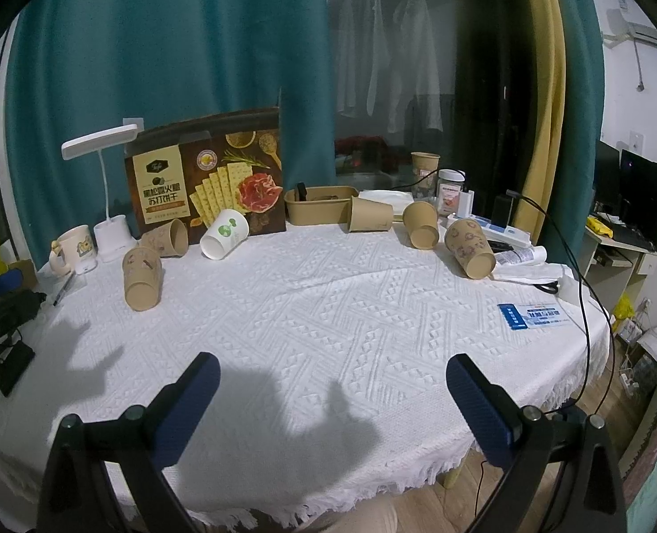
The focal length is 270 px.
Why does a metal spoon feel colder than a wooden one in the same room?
Metal conducts heat away from your hand faster than wood does, so it feels colder.

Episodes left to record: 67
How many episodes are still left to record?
There are 67 episodes left to record.

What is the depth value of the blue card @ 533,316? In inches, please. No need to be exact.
about 12 inches

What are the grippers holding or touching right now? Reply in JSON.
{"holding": null, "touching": null}

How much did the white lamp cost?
The photo doesn't show what the lamp cost, so I can't tell.

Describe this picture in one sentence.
Two dark robot grippers reach toward a table with a white fringed cloth, where paper cups, a white lamp, a brown food box and other small items sit in front of teal curtains and a dark window.

